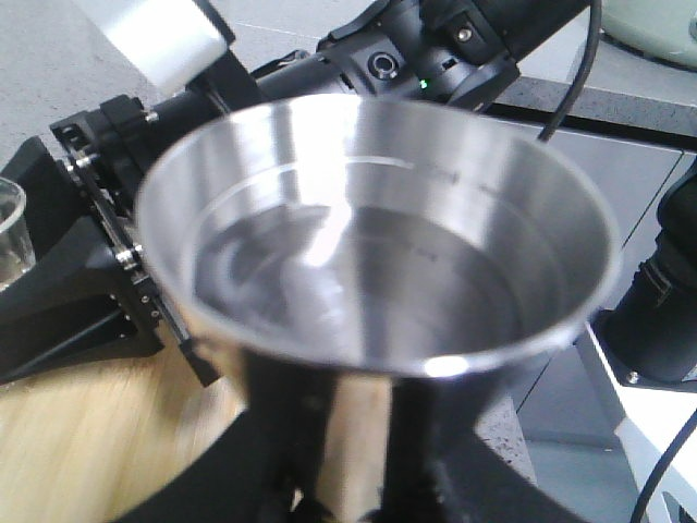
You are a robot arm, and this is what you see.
The spot at (393, 405) lies at roughly 5.5 cm from the camera.
The distance between the lens and the spot at (334, 386) is 5.4 cm.
Judging by eye, the spot at (53, 299) is 17.3 cm from the camera.
Measured from the camera, the spot at (431, 317) is 11.3 cm away.
